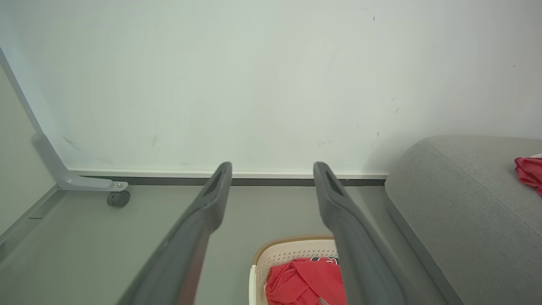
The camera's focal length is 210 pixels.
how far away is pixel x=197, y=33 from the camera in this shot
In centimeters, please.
49.5 centimeters
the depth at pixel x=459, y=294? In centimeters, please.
44.0 centimeters
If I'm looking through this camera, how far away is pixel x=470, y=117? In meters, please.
0.717 meters
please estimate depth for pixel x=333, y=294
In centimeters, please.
47.3 centimeters
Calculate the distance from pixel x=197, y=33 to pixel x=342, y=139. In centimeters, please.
54.7 centimeters
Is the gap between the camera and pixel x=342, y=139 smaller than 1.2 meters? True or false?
true
